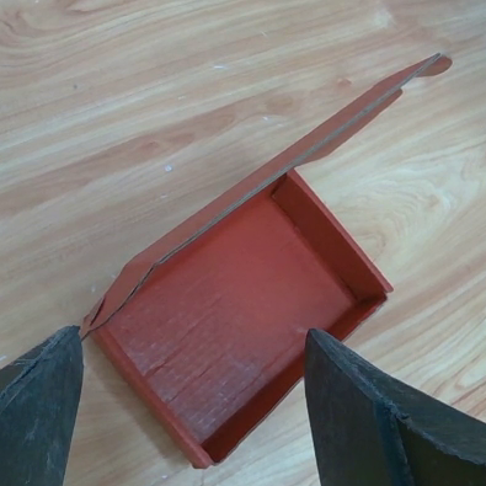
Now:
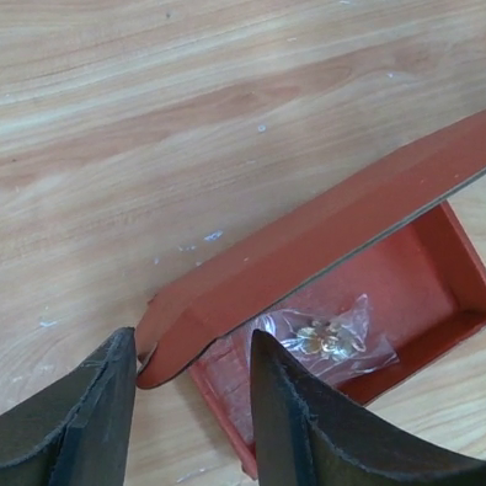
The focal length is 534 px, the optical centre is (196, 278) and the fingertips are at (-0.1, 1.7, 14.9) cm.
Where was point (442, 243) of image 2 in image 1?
[332, 242]
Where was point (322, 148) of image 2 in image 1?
[222, 179]
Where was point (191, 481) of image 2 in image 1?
out of view
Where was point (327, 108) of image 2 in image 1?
[220, 148]
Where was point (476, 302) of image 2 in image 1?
[367, 289]
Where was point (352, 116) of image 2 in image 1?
[241, 152]
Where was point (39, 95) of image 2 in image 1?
out of view
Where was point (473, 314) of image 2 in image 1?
[368, 301]
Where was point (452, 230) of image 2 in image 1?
[337, 229]
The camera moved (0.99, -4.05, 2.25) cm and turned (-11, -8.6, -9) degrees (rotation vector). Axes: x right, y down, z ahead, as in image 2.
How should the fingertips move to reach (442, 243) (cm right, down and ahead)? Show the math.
In image 1: (332, 242)
Lens distortion: small
With the camera's turn undone = (332, 242) rotated by (11, 8.6, 9) degrees = (440, 162)
Parallax in y = 162 - 243 = -81 px
Pixels from centre = 162 - 278 = -116 px
Depth = (focal length · move down - pixels from centre · move ahead) / parallax = (534 · (-4.05) - (-116) · 2.25) / (-81) = (-2162.7 - (-261)) / (-81) = -1901.7 / (-81) = 23.5 cm
Right of the camera = (x - centre x) · depth / focal length = (442 - 196) · 23.5 / 534 = 10.8 cm
Down from the camera = (y - centre y) · depth / focal length = (243 - 278) · 23.5 / 534 = -1.5 cm
Offset = (right, down, depth) - fingertips = (10.8, -1.5, 23.5) - (-0.1, 1.7, 14.9) = (10.9, -3.2, 8.6) cm
Would the fingertips close on that exact spot? no
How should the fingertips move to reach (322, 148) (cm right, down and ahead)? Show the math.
In image 1: (222, 179)
Lens distortion: small
With the camera's turn undone = (222, 179) rotated by (11, 8.6, 9) degrees = (332, 77)
Parallax in y = 77 - 148 = -71 px
Pixels from centre = 77 - 278 = -201 px
Depth = (focal length · move down - pixels from centre · move ahead) / parallax = (534 · (-4.05) - (-201) · 2.25) / (-71) = (-2162.7 - (-452.25)) / (-71) = -1710.45 / (-71) = 24.1 cm
Right of the camera = (x - centre x) · depth / focal length = (322 - 196) · 24.1 / 534 = 5.7 cm
Down from the camera = (y - centre y) · depth / focal length = (148 - 278) · 24.1 / 534 = -5.9 cm
Offset = (right, down, depth) - fingertips = (5.7, -5.9, 24.1) - (-0.1, 1.7, 14.9) = (5.8, -7.6, 9.2) cm
Would the fingertips close on that exact spot? no
